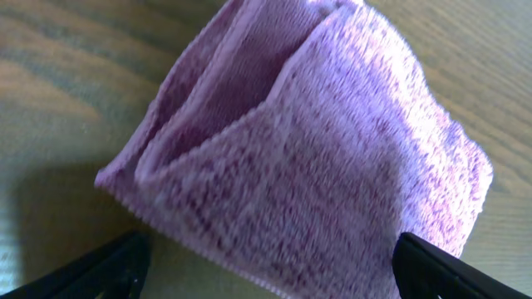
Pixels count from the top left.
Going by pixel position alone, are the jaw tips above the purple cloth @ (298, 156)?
No.
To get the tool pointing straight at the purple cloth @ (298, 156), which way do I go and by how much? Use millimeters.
Adjust 10 millimeters right and 33 millimeters up.
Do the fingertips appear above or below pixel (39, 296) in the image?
The fingertips appear above pixel (39, 296) in the image.
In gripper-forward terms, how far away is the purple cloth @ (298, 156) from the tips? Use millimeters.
It's 5 millimeters.
